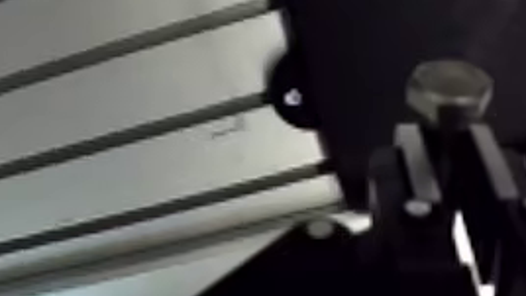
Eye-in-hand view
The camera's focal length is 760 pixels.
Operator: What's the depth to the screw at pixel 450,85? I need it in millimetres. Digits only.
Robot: 170
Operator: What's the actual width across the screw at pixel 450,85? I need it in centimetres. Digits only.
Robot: 1.9
